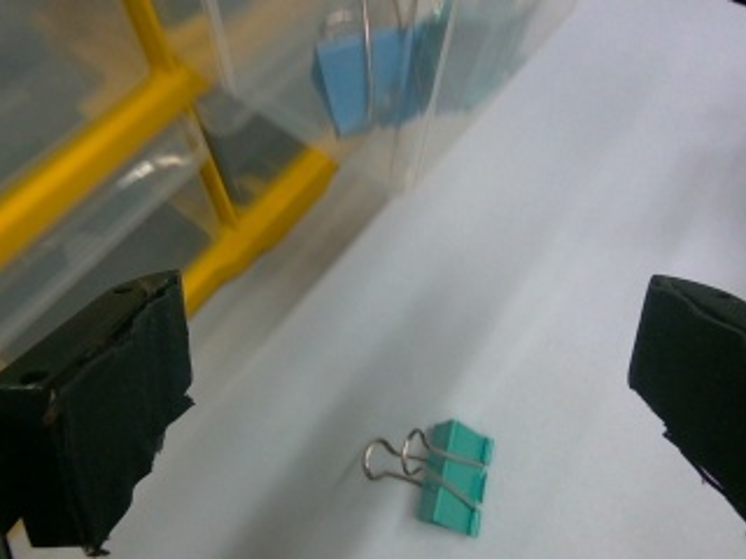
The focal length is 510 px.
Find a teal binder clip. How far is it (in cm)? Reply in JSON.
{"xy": [451, 476], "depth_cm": 20.9}
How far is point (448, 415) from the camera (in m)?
0.238
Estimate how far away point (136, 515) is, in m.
0.216
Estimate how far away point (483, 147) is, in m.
0.308
